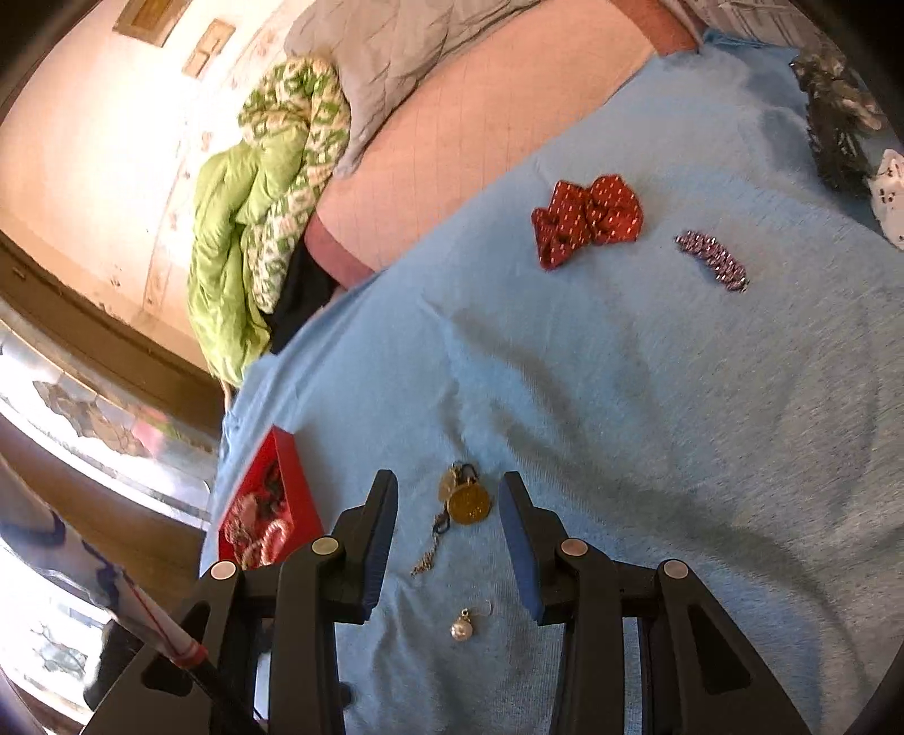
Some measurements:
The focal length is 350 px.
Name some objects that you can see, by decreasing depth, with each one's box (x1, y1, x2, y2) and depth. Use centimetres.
1. green blanket: [188, 58, 350, 387]; 52.7 cm
2. red box: [218, 426, 323, 563]; 41.9 cm
3. gold coin earring: [411, 462, 463, 576]; 22.2 cm
4. red polka dot scrunchie: [532, 175, 643, 270]; 19.5 cm
5. gold coin earring: [446, 464, 492, 525]; 19.3 cm
6. gold coin earring: [450, 600, 493, 642]; 15.5 cm
7. pearl earring: [450, 608, 473, 642]; 15.4 cm
8. purple beaded hair clip: [675, 230, 750, 291]; 13.2 cm

